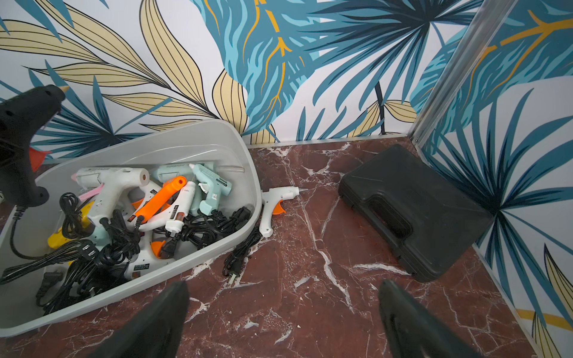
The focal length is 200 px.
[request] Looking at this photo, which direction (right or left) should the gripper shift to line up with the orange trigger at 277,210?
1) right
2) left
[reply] 2
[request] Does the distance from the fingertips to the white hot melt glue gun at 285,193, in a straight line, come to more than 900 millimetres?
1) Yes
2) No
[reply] 2
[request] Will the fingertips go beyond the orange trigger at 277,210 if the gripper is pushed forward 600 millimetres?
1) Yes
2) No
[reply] 1
